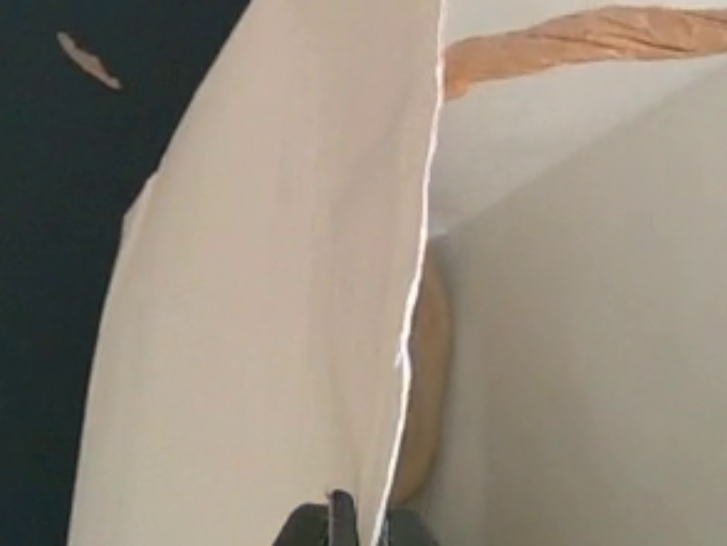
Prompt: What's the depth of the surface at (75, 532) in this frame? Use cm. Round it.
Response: 34 centimeters.

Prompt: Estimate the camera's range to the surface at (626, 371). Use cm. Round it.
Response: 31 centimeters.

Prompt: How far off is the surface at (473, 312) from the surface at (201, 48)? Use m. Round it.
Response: 0.18 meters.

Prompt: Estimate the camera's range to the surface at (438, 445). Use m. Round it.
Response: 0.34 meters.

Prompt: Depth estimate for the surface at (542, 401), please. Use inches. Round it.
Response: 13 inches.

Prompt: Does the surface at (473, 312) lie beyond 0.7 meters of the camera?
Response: No.

